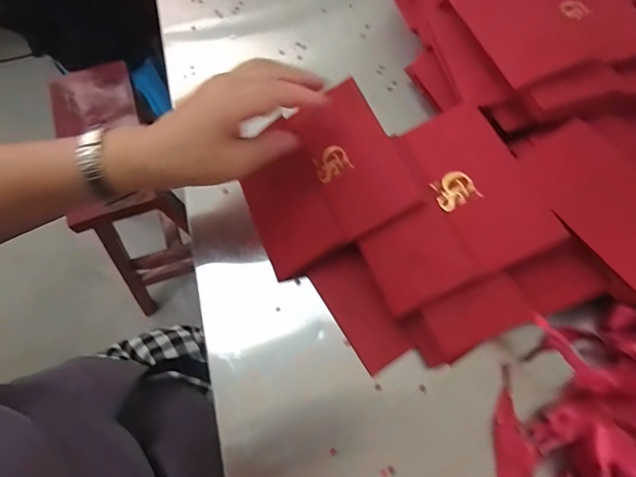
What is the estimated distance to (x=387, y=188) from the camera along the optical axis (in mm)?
332

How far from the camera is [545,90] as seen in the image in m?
0.323

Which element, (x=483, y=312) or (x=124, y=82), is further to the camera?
(x=124, y=82)

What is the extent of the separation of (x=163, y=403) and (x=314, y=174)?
261 millimetres

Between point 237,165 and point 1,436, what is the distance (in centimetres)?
20.8

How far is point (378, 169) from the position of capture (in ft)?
1.115

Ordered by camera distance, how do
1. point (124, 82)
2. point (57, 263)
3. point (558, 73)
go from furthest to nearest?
1. point (57, 263)
2. point (124, 82)
3. point (558, 73)

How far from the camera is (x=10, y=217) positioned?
29.2 centimetres

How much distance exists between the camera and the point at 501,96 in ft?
1.155

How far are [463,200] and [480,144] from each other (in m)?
0.051

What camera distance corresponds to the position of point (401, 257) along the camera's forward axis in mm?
310

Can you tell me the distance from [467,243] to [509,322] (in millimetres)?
64

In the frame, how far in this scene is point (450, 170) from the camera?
1.081ft

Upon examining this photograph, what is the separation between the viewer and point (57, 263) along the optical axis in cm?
115.5

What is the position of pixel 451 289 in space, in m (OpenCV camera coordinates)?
(0.098, 0.037, 0.297)

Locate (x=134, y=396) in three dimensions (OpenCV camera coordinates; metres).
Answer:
(-0.162, 0.140, 0.356)

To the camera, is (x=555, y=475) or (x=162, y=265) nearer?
(x=555, y=475)

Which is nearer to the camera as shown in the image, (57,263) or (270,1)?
(270,1)

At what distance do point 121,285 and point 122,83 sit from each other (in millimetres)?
635

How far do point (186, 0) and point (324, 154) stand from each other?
0.309 meters

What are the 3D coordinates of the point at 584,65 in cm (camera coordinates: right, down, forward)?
(21.4, -13.9, 32.3)

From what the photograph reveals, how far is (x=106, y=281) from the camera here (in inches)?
48.51

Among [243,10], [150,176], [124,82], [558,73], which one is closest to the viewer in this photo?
[150,176]
